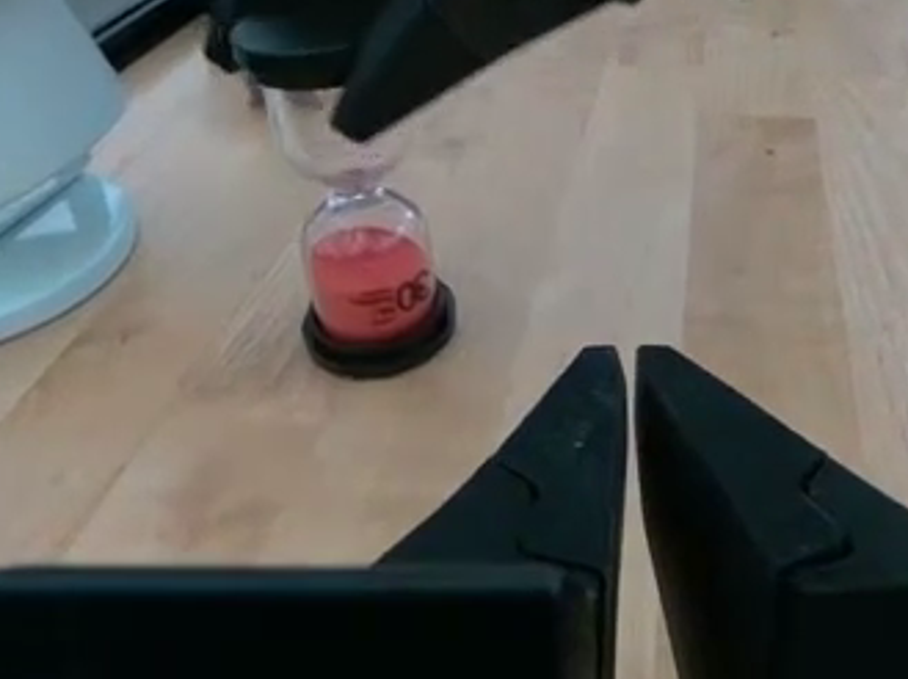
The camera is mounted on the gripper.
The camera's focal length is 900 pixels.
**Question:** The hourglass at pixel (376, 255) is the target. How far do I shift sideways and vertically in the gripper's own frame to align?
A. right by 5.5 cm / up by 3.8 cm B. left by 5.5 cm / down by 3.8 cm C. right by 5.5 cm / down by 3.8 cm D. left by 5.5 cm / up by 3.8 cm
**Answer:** B. left by 5.5 cm / down by 3.8 cm

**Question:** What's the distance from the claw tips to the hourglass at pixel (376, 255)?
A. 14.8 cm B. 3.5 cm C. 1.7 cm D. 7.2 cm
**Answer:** A. 14.8 cm

